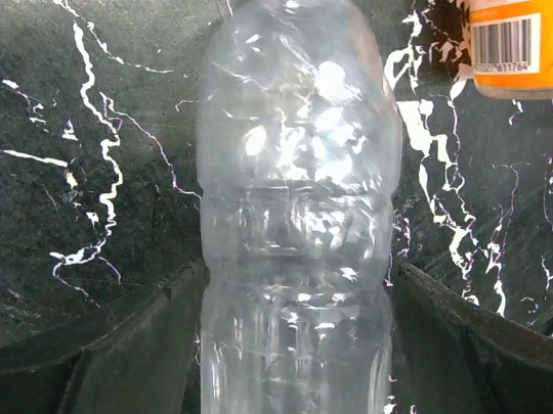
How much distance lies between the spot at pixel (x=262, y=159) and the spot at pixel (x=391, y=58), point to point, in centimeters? 8.8 cm
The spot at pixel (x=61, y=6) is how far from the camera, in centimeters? 13.3 cm
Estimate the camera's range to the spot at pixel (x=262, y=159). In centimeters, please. 12.8 cm
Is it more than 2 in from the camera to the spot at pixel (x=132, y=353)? yep
